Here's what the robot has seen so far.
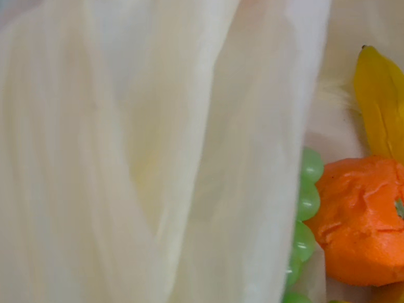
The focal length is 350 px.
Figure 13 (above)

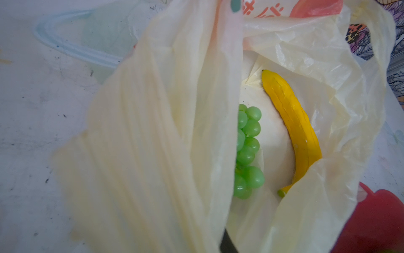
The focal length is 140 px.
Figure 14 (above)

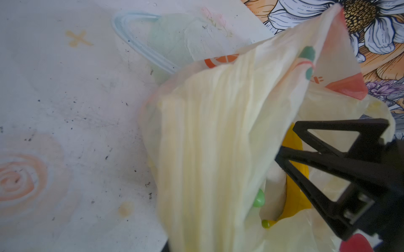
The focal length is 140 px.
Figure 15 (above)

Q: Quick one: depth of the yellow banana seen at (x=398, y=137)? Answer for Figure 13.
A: 24.4 centimetres
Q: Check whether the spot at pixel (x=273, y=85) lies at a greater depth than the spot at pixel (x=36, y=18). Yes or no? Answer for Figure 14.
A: yes
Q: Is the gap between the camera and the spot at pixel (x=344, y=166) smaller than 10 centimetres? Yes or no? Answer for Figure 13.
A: no
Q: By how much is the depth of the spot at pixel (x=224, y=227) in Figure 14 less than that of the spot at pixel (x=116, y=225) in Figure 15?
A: 5.5 centimetres
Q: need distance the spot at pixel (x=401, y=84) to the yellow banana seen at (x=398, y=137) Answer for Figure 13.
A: 3.4 centimetres
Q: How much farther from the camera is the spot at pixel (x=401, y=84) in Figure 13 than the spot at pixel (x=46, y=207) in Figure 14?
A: 13.5 centimetres
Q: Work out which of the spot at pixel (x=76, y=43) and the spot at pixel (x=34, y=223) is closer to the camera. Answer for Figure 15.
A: the spot at pixel (x=34, y=223)
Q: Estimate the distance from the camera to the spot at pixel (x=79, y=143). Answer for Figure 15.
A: 13.0 centimetres
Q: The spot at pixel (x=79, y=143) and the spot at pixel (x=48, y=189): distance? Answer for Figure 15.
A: 3.8 centimetres
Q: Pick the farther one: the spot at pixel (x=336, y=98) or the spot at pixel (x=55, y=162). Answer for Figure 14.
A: the spot at pixel (x=336, y=98)
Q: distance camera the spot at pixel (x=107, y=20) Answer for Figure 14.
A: 19.8 centimetres
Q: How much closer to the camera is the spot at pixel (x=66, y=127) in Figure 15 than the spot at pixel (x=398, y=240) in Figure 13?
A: 5.6 centimetres
